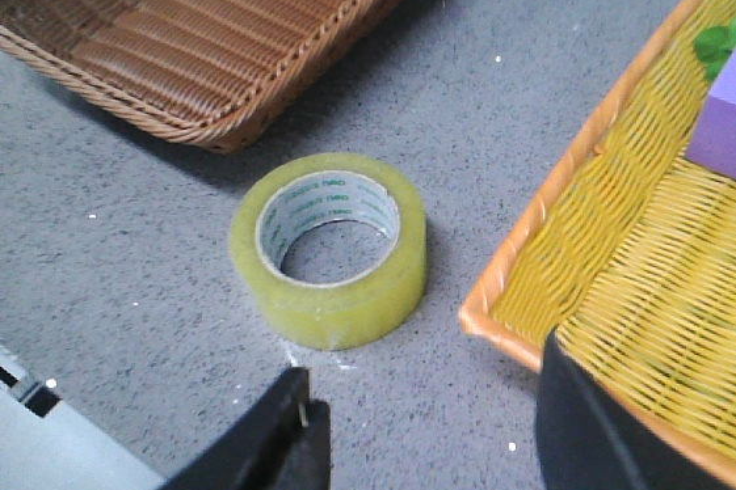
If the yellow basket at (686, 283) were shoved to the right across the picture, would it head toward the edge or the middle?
the edge

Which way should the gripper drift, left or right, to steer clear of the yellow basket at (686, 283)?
left

